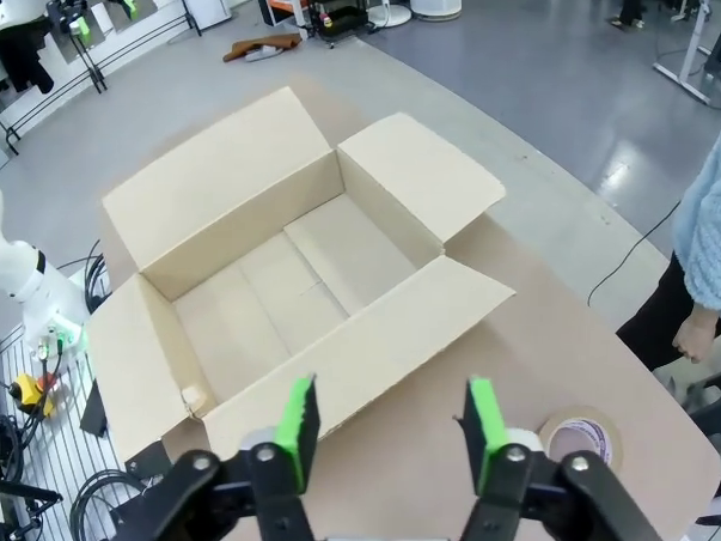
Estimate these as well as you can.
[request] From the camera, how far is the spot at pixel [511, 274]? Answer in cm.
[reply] 57.4 cm.
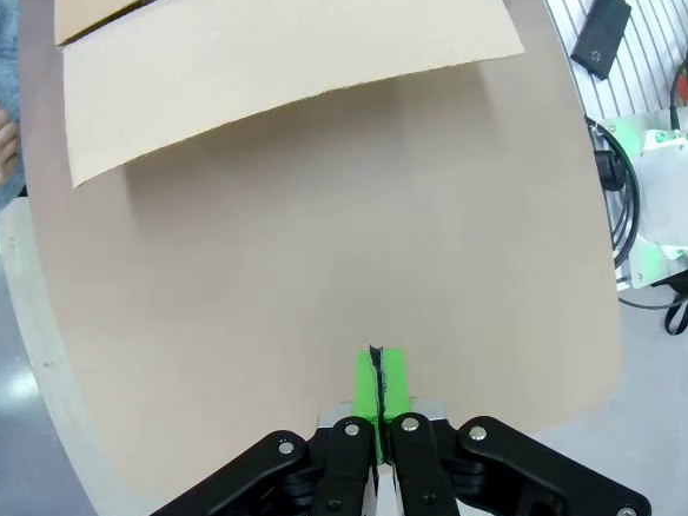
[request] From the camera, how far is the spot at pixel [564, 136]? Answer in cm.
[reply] 36.4 cm.
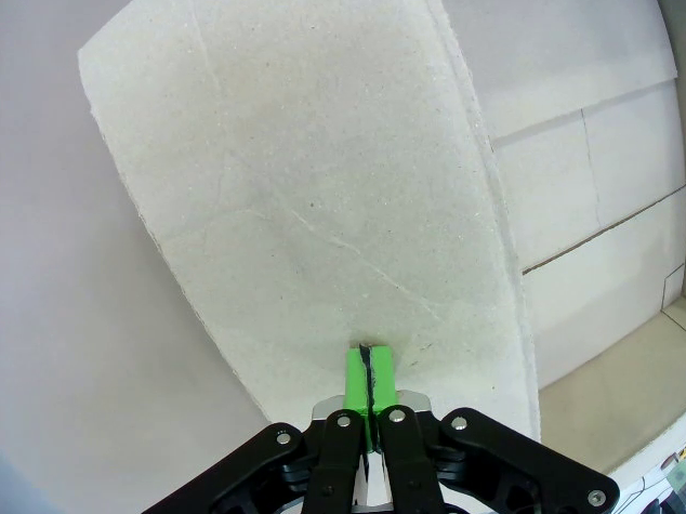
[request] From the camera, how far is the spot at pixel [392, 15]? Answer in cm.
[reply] 10.4 cm.
